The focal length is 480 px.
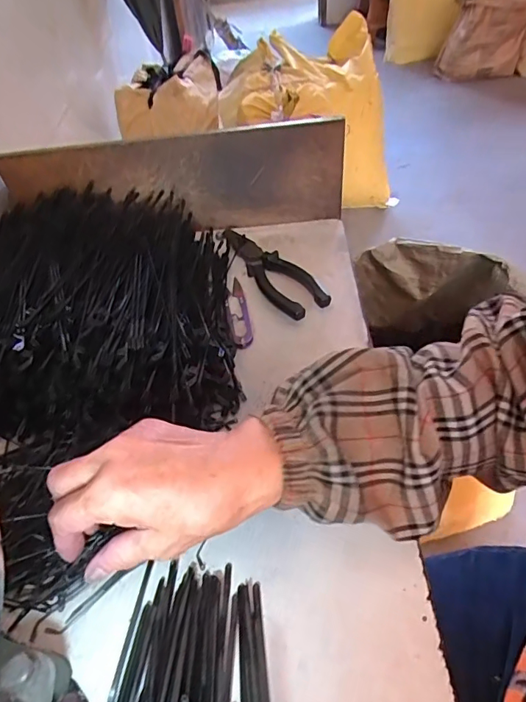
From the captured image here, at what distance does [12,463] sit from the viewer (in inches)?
14.93

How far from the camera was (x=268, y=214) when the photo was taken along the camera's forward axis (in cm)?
57.6

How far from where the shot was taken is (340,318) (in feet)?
1.50

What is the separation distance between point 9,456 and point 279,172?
0.40 meters

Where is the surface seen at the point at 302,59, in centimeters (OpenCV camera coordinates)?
(15.4, -113.6, 189.0)

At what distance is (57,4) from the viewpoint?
1596mm

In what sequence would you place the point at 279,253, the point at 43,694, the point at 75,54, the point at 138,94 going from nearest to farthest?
1. the point at 43,694
2. the point at 279,253
3. the point at 138,94
4. the point at 75,54

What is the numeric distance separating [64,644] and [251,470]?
0.17m

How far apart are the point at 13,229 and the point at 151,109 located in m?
0.94

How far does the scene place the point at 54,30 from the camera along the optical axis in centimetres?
161.6

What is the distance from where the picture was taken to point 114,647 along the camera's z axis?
286mm

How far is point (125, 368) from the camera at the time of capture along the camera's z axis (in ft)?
1.20

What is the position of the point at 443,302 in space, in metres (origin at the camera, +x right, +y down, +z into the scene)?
(0.301, -0.081, 0.802)

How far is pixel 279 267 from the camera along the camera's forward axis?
0.51 m

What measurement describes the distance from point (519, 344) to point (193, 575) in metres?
0.25

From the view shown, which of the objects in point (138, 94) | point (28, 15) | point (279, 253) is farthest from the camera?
point (28, 15)

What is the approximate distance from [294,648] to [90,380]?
239 mm

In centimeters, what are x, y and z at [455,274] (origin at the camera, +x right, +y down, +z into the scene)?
(30.4, -12.1, 76.5)

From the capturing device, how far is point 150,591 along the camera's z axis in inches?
11.98

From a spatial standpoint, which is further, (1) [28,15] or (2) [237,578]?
(1) [28,15]

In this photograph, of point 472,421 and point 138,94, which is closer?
point 472,421

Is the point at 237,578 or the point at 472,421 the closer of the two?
the point at 472,421

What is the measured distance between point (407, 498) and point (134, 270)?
30.3 centimetres
